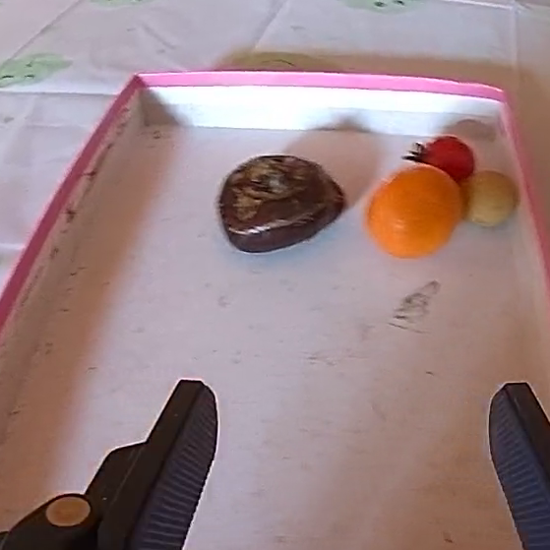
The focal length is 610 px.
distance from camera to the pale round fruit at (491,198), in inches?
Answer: 9.4 in
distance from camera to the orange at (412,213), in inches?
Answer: 8.7 in
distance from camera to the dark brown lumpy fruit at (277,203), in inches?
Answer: 8.9 in
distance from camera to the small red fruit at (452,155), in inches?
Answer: 10.0 in
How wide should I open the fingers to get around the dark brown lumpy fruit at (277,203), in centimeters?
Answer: 4.8 cm
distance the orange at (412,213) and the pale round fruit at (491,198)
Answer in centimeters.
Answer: 3.8 cm
